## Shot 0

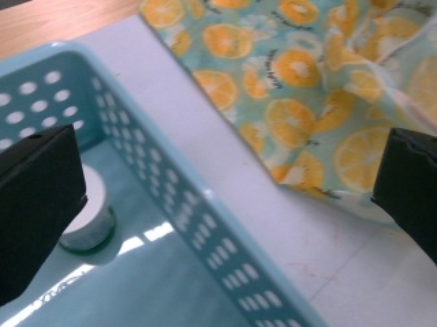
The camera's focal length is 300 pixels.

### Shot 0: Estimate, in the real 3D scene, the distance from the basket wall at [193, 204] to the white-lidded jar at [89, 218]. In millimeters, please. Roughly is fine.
Roughly 53 mm in a straight line.

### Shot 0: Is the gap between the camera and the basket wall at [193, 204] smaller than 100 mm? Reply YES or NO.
NO.

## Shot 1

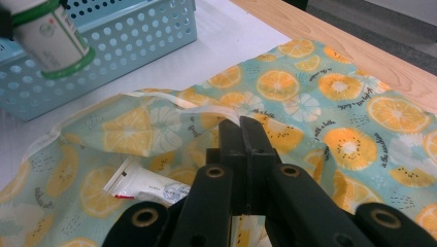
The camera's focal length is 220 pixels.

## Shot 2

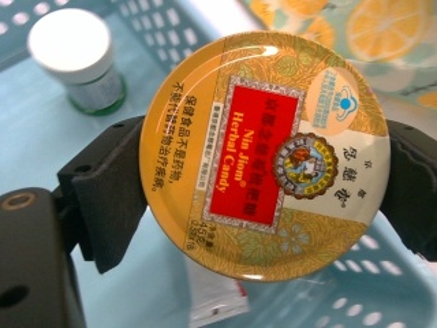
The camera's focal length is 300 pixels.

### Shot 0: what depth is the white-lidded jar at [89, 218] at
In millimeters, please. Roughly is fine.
The white-lidded jar at [89, 218] sits about 148 mm away.

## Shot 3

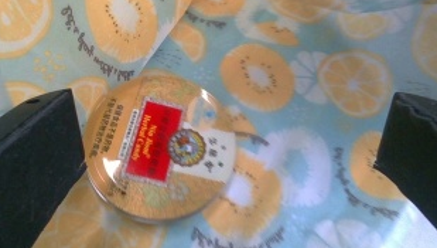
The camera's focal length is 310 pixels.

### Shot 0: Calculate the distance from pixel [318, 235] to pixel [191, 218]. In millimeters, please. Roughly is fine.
I get 109 mm.

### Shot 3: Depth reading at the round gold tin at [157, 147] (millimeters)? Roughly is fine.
Roughly 139 mm from the viewpoint.

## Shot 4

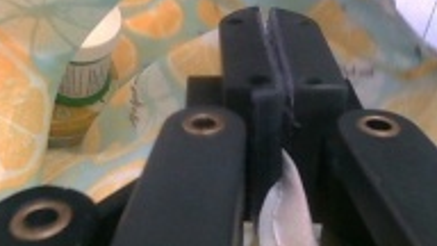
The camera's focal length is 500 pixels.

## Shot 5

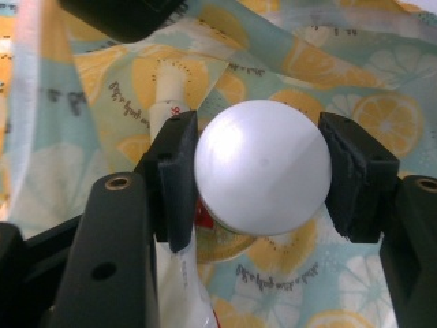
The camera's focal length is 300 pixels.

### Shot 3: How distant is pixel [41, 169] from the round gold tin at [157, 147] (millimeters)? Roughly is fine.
~71 mm

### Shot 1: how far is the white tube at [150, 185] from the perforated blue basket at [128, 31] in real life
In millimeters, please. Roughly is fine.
Best guess: 204 mm.

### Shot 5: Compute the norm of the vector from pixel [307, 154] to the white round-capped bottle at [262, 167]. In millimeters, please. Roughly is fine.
approx 14 mm

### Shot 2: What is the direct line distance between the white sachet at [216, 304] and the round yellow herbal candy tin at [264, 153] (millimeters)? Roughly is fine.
I'd say 124 mm.

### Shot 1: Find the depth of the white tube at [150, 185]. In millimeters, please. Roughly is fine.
I'd estimate 174 mm.

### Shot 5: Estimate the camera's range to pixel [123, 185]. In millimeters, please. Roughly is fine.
I'd say 75 mm.

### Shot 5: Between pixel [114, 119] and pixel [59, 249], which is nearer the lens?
I'd say pixel [59, 249].

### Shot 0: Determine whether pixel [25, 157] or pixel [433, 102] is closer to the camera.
It's pixel [25, 157].

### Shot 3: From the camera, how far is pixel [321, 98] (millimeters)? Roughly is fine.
About 198 mm from the camera.

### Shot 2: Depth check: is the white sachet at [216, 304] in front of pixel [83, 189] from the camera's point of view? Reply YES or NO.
NO.

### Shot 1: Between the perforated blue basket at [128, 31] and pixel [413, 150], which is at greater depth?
I'd go with the perforated blue basket at [128, 31].

